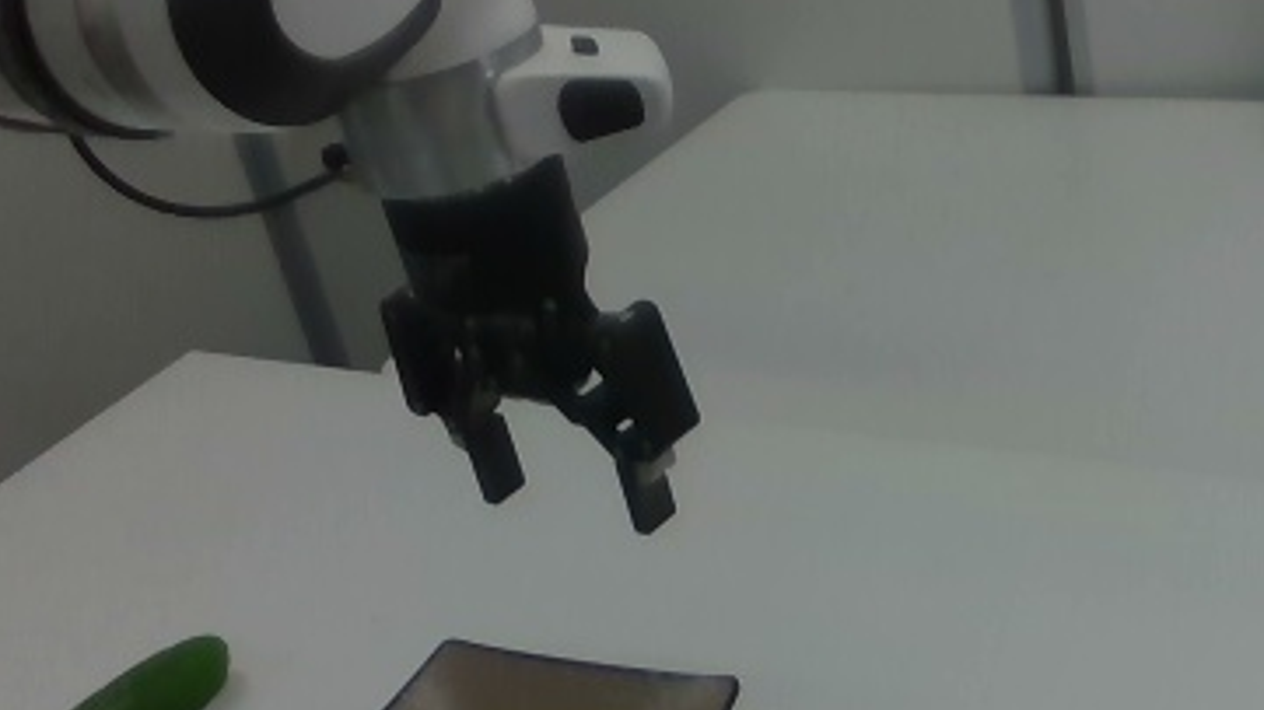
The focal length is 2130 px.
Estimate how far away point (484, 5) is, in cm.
80.0
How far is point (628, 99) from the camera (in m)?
0.826
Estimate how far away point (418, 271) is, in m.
0.856
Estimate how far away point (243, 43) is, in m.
0.703
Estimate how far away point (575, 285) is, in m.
0.868
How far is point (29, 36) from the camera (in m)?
0.734
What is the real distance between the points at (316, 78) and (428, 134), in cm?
8.6
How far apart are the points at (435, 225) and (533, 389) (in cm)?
9.2
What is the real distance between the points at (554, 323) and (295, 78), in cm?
17.5
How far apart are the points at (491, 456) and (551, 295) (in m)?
0.122
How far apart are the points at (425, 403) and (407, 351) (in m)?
0.027
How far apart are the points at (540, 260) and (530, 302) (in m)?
0.018
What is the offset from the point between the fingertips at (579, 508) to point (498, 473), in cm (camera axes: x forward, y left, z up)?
1.7, 3.9, 1.6
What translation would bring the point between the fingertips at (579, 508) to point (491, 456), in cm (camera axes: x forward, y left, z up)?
1.2, 4.1, 2.4
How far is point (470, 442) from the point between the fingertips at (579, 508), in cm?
5.7
